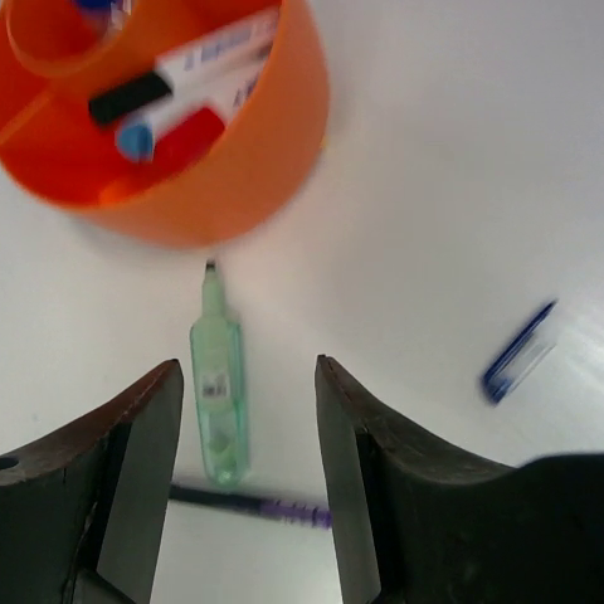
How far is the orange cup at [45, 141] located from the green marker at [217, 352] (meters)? 0.126 m
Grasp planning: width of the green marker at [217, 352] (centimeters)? 2.5 cm
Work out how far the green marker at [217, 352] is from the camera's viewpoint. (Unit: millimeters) 253 mm
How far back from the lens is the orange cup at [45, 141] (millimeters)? 221 mm
